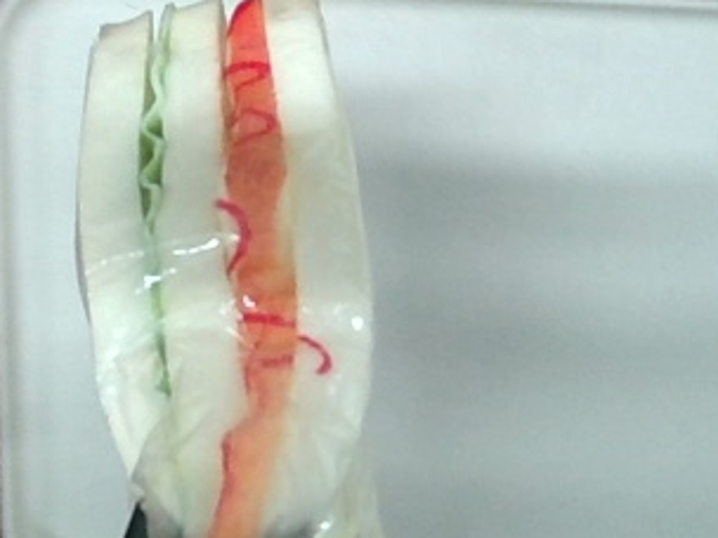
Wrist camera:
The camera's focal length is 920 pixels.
Camera-wise, point column 534, row 456 or the sandwich at column 225, row 303, which is closer?
sandwich at column 225, row 303
Distance from camera to point column 282, row 527: does it exceed 6.6 cm? Yes or no?
yes
What distance is point column 627, row 206 from the camera at in centimetres? No need to be exact. Leave out the unit.
37
closer to camera: point column 17, row 520 or point column 322, row 199?
point column 322, row 199
Please report the distance between the lens and point column 178, row 267. Give it in centimetres. No need to be exact. Leave out the unit.
15
Let me check the distance from the sandwich at column 225, row 303 to point column 178, row 267. Give it in centimetres. No need to be exact. Leave out the unit.
1
depth from camera for point column 433, row 140
Give it in centimetres. No need to be exact. Leave out the unit.
36
